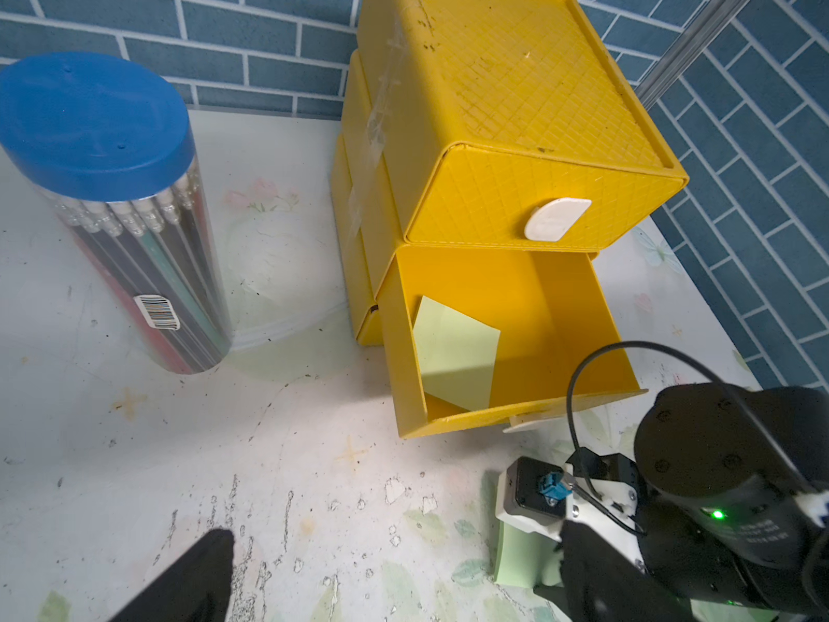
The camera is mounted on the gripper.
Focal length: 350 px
If I want the fingers aimed exactly at the blue lid, how do I shift them without going forward, in cm? Use signs: + is right and down.
=> [-11, -9]
Checking: how far is the light green sticky note from my camera right now, in cm?
=> 29
how much do we shift the wrist sideways to center the fingers on the light green sticky note
(Unit: cm) Count right as positive.
=> +5
depth from camera for the blue lid
(Unit: cm)
=> 14
